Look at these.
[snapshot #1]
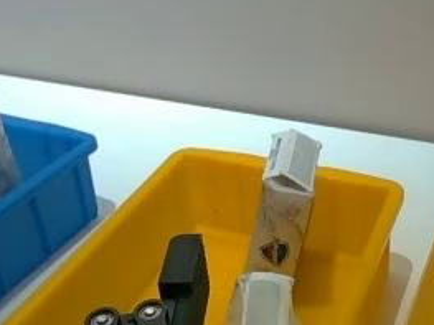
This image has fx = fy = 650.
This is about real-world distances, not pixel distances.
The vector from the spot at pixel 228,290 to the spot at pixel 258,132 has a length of 231 mm.
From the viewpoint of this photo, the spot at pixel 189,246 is 176 mm away.
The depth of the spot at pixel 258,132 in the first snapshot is 665 mm.
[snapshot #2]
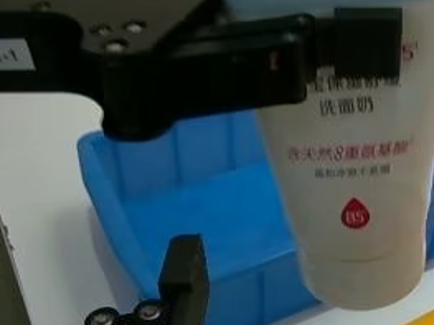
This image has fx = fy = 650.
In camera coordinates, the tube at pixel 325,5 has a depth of 163 mm.
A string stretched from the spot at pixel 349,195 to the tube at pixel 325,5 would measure 63 mm.
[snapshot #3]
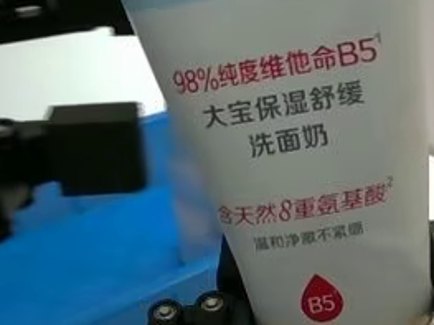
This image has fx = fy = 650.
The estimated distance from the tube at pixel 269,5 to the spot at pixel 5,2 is 109 mm.
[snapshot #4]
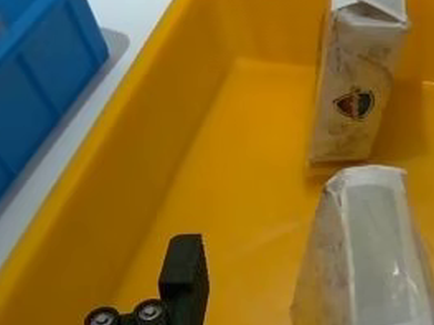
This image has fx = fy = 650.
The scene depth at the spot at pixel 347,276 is 190 mm.
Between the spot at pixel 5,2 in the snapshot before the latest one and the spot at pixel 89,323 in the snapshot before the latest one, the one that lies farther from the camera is the spot at pixel 89,323 in the snapshot before the latest one.
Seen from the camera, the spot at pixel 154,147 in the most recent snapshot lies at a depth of 340 mm.
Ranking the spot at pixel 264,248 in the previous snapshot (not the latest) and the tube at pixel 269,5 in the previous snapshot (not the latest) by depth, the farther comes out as the spot at pixel 264,248 in the previous snapshot (not the latest).
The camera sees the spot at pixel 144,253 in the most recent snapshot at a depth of 341 mm.
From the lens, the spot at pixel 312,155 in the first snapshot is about 425 mm away.
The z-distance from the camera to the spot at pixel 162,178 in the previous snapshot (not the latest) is 555 mm.
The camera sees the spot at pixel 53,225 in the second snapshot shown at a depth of 529 mm.
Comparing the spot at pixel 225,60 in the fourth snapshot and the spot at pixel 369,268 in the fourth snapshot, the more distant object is the spot at pixel 225,60 in the fourth snapshot.
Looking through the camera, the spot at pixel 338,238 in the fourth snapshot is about 203 mm away.
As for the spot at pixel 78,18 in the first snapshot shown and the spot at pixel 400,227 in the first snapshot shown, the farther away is the spot at pixel 78,18 in the first snapshot shown.
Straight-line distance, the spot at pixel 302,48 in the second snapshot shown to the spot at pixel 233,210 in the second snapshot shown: 375 mm.
